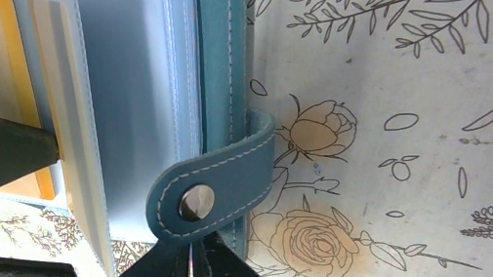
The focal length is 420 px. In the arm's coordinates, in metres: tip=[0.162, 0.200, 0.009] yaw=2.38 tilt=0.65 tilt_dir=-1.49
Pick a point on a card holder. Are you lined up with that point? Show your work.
Card holder: pixel (131, 35)
Going straight down, the gripper lands at: (201, 210)
Error right in the picture ≈ -0.014 m
Error up in the picture ≈ 0.064 m
Picture right, in the arm's axes = (cos(yaw), sin(yaw)) = (cos(2.38), sin(2.38)) = (-0.724, 0.690)
Picture up, in the arm's axes = (-sin(yaw), cos(yaw)) = (-0.690, -0.724)
Move = error right × picture right + error up × picture up = -0.014 × (-0.724, 0.690) + 0.064 × (-0.690, -0.724) = (-0.034, -0.056) m
New position = tip + move = (0.162, 0.200) + (-0.034, -0.056) = (0.128, 0.144) m
Length of the move = √((-0.034)² + (-0.056)²) = 0.066 m
Lined up (within 0.02 m)? 0.066 ≥ 0.02, so no
